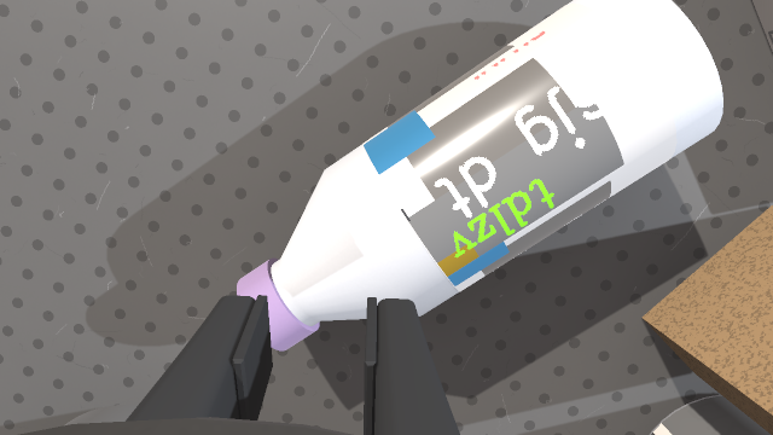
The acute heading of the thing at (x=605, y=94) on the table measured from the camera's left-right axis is 34 deg.
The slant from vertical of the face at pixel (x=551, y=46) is 42 deg.
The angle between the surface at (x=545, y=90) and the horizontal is 27 deg.
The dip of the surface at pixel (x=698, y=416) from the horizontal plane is 90 deg.
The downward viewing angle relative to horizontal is 81 deg.
